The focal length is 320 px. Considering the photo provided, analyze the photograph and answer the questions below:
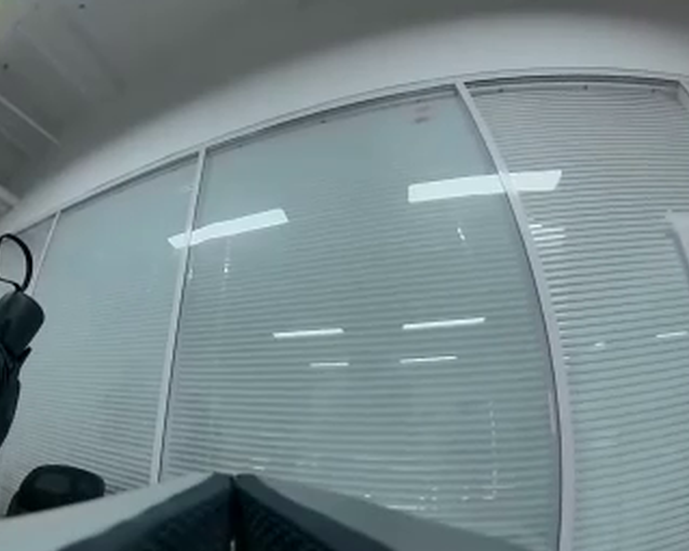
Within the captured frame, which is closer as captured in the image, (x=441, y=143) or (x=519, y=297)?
(x=519, y=297)

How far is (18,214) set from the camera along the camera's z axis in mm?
1720

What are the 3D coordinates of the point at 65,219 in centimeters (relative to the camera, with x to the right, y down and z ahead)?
(-162.2, -39.5, 148.3)

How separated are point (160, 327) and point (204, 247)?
0.342 meters

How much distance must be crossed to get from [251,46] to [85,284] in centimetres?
173.8

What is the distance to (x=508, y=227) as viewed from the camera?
0.975m

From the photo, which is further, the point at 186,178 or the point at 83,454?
the point at 186,178

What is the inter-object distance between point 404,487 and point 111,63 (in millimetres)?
3190

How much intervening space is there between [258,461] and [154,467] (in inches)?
13.95

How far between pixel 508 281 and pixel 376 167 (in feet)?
1.855

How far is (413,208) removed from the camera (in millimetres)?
1056

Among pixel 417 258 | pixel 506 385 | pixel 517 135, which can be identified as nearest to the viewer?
pixel 506 385

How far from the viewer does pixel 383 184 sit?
112.1cm

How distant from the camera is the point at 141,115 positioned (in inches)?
70.06

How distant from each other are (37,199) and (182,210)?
164.4cm

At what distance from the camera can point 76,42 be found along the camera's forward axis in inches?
66.94

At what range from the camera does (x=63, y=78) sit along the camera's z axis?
74.84 inches

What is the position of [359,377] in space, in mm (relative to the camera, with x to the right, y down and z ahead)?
(47, 262, 847)

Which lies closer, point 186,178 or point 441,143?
point 441,143

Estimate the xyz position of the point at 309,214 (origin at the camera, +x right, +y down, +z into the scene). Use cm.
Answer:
(-11.1, -20.6, 111.4)

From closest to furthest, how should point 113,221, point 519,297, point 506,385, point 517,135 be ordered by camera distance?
1. point 506,385
2. point 519,297
3. point 517,135
4. point 113,221

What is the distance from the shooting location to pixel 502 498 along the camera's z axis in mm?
669

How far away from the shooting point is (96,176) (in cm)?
159.5
